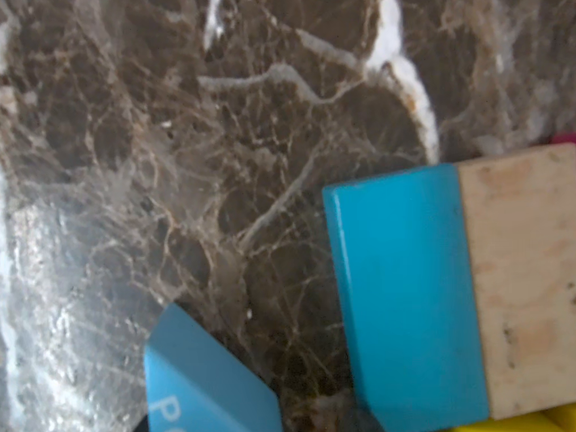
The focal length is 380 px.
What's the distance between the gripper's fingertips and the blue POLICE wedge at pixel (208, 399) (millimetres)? The gap is 25 mm.
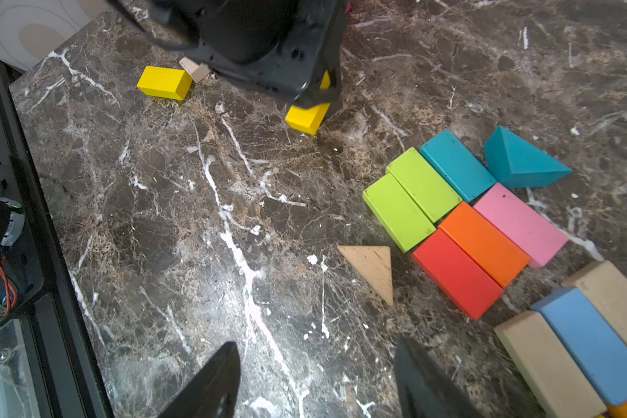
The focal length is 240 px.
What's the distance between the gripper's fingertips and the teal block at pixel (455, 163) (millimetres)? The gap is 185 mm.
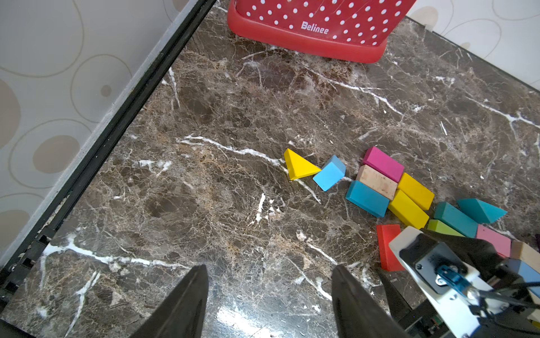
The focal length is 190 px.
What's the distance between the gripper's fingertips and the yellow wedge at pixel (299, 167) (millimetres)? The gap is 187 mm.
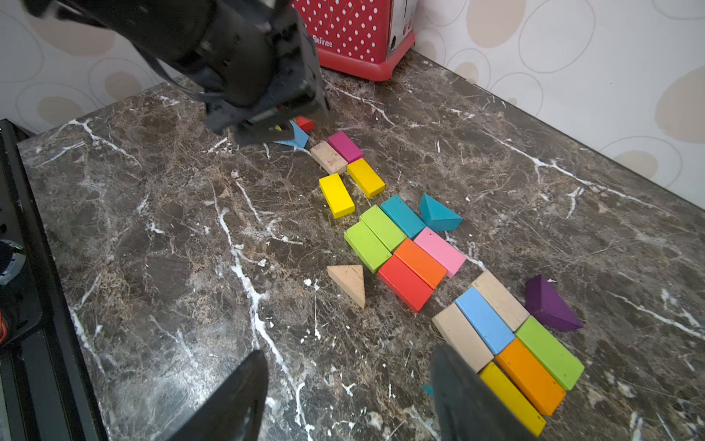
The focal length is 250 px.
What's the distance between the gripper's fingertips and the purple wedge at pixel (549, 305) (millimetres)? The gap is 269 mm.
